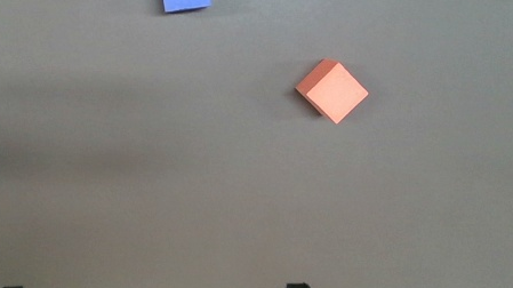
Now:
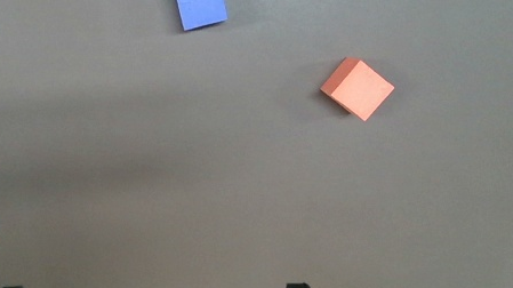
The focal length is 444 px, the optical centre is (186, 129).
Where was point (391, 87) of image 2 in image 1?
[365, 92]
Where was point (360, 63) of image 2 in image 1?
[338, 65]
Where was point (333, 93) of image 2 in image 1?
[307, 93]
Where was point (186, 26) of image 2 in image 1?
[168, 8]
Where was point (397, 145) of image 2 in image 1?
[363, 152]
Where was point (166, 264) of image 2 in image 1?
[121, 252]
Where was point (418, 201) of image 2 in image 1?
[378, 209]
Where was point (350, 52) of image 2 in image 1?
[328, 53]
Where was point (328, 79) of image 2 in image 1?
[304, 78]
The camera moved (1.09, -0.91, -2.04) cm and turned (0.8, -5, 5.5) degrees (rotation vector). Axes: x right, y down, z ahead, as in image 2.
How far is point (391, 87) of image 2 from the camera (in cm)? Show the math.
In image 1: (365, 92)
Lens distortion: small
Without the rotation = (365, 92) rotated by (-0.8, 5, -5.5) degrees = (407, 77)
Disparity in x = 407 − 391 = 16 px
Pixels from centre = 407 − 186 = 221 px
Depth = (focal length × move right − pixels from centre × move ahead) ÷ disparity = (444 × 1.09 − 221 × (-2.04)) ÷ 16 = (483.96 − (-450.84)) ÷ 16 = 934.8 ÷ 16 = 58.4 cm
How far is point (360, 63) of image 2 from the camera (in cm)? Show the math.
In image 1: (338, 65)
Lens distortion: small
Without the rotation = (338, 65) rotated by (-0.8, 5, -5.5) degrees = (375, 53)
Disparity in x = 375 − 360 = 15 px
Pixels from centre = 375 − 186 = 189 px
Depth = (focal length × move right − pixels from centre × move ahead) ÷ disparity = (444 × 1.09 − 189 × (-2.04)) ÷ 15 = (483.96 − (-385.56)) ÷ 15 = 869.52 ÷ 15 = 58.0 cm
